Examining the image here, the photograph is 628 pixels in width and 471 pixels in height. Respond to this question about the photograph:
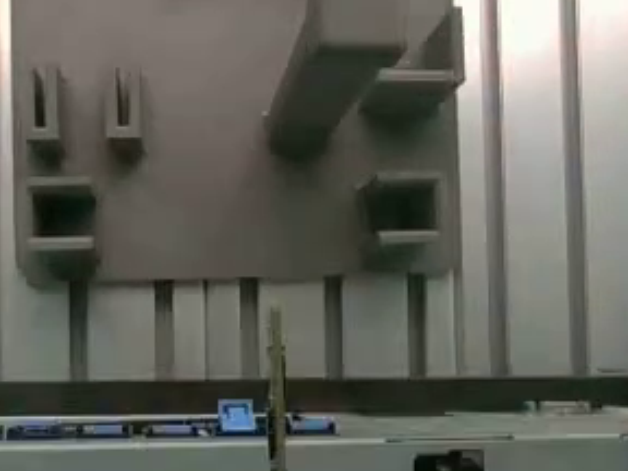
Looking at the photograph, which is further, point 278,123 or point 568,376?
point 568,376

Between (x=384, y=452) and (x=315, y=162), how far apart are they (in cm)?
20.2

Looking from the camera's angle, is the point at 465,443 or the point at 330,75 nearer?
the point at 465,443

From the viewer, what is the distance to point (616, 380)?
1.336ft

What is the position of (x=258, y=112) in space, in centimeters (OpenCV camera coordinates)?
(-2.7, -5.6, 41.2)

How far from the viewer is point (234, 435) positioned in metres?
0.245

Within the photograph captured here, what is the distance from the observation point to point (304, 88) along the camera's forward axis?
0.330 metres

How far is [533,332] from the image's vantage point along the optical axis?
0.422 metres

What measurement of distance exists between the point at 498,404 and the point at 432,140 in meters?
0.127

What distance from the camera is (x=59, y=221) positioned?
0.368m

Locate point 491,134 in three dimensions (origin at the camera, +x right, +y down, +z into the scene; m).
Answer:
(0.085, -0.047, 0.435)

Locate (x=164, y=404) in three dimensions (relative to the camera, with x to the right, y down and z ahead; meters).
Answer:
(-0.066, 0.075, 0.375)

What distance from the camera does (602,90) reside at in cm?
44.7

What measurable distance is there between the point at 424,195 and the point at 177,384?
137mm

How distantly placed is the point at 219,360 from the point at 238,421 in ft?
0.461

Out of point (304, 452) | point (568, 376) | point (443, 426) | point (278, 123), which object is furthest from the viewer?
point (568, 376)

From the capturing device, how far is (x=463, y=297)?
41.9 cm

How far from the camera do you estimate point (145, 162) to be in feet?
1.315

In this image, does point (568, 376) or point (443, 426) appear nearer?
point (443, 426)

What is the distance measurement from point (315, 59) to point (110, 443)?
0.142 m

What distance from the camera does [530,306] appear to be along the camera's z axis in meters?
0.424

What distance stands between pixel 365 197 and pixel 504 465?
7.37 inches

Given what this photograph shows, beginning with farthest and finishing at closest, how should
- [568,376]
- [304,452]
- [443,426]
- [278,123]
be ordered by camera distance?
[568,376], [278,123], [443,426], [304,452]
